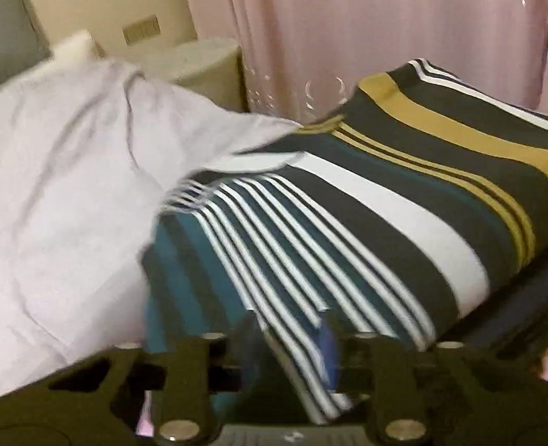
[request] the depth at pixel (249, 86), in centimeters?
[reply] 141.2
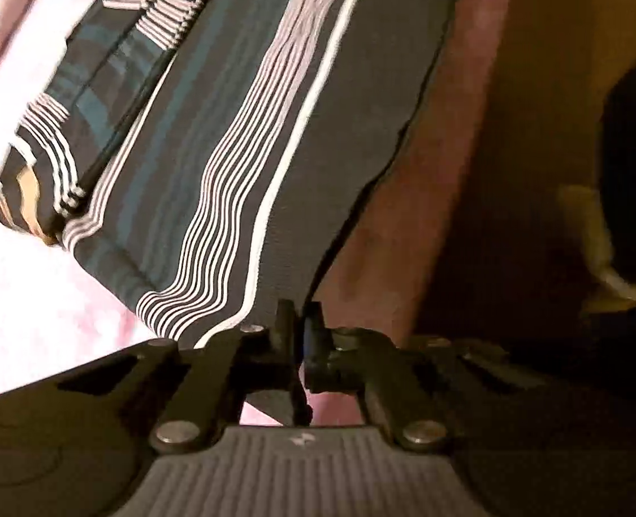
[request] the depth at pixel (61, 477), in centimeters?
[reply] 4.8
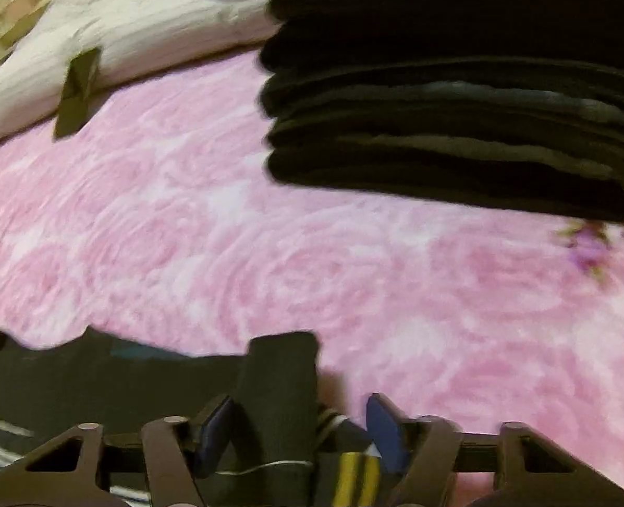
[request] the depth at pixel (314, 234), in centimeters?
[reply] 26.5
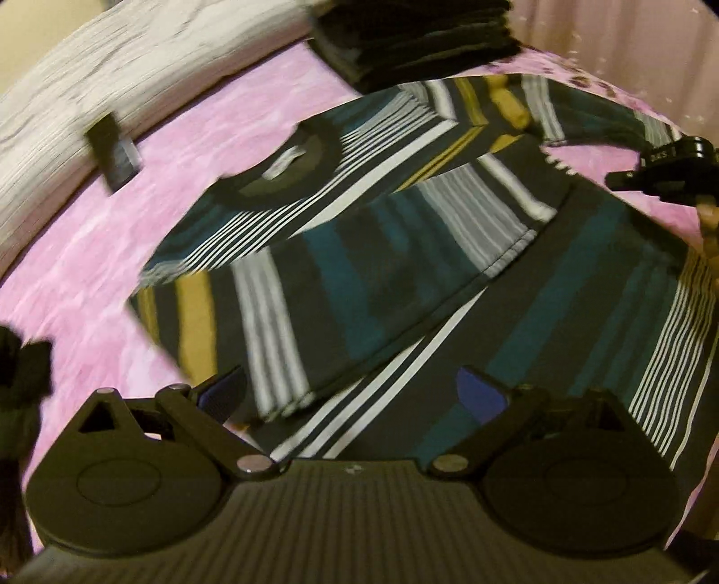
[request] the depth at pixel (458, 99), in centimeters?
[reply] 39.4
